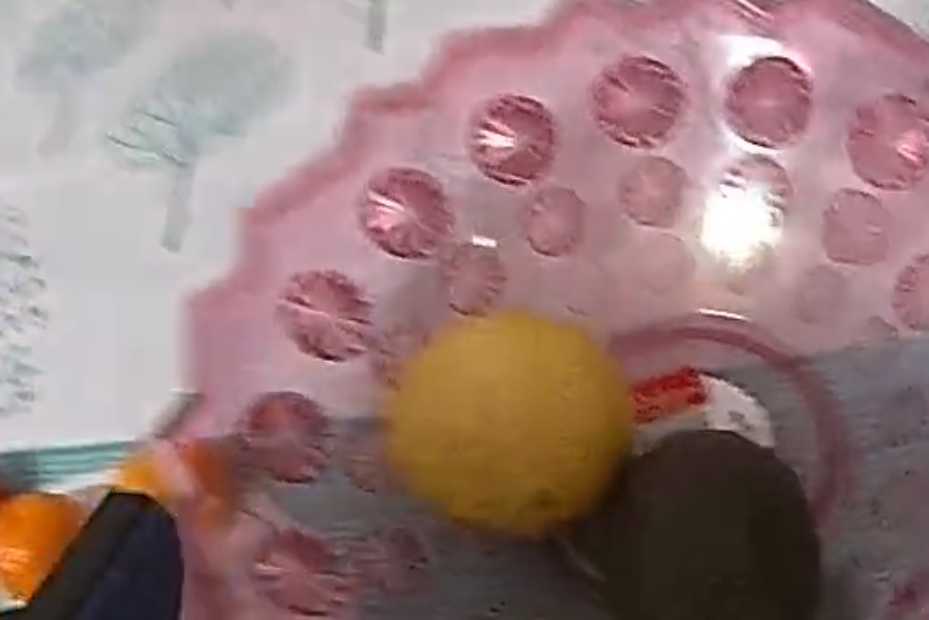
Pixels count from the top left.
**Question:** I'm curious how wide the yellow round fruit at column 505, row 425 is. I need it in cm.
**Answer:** Roughly 6.2 cm

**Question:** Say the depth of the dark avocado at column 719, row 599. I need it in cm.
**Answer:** Roughly 23.4 cm

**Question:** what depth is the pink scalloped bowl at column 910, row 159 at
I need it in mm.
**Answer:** Roughly 314 mm

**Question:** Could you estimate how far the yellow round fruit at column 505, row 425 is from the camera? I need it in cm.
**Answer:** Roughly 25.8 cm

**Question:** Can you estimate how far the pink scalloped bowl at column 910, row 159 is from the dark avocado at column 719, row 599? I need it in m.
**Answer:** Roughly 0.150 m

